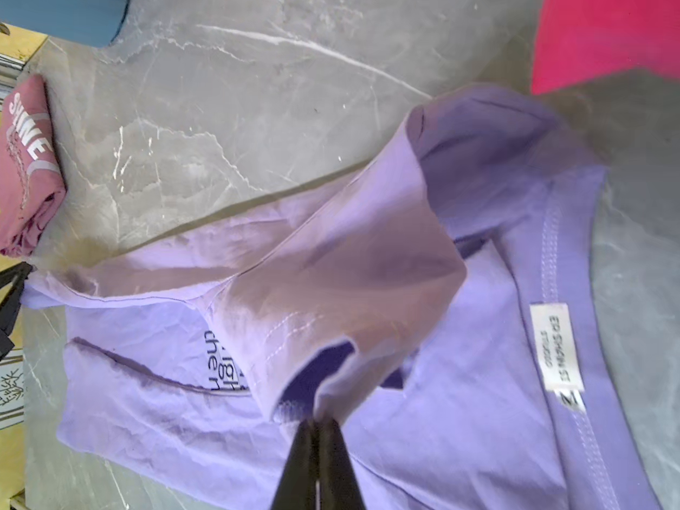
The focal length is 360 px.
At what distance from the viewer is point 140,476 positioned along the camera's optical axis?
0.394m

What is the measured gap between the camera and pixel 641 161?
0.183 metres

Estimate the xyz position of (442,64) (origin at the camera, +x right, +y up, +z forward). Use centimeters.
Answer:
(6.2, 11.0, 22.7)

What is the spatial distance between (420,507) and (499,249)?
14.6 cm

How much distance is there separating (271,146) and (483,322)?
199 millimetres

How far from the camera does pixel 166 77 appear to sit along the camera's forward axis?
0.376 meters

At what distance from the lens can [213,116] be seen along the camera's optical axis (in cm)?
33.5

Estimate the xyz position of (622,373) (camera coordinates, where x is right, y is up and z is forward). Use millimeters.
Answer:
(129, -50, 187)

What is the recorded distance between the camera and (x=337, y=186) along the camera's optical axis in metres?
0.260

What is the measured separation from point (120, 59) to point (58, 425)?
0.491 metres

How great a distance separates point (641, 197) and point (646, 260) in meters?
0.027

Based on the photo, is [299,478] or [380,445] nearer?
[299,478]

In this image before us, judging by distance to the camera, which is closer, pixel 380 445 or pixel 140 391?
pixel 380 445

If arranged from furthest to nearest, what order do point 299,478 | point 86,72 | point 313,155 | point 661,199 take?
point 86,72, point 313,155, point 661,199, point 299,478

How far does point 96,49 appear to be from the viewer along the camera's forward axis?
18.22 inches

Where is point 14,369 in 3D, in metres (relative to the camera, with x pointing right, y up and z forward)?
(-0.599, -0.197, 0.622)

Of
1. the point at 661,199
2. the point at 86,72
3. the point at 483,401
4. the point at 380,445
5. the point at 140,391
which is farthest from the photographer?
the point at 86,72

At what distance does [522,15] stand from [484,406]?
0.200 metres

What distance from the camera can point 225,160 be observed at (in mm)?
325

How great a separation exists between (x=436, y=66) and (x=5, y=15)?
44.0 centimetres

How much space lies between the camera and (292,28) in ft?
0.942

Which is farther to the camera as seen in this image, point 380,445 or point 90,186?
point 90,186

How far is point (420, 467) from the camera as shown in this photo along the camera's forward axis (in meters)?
0.226
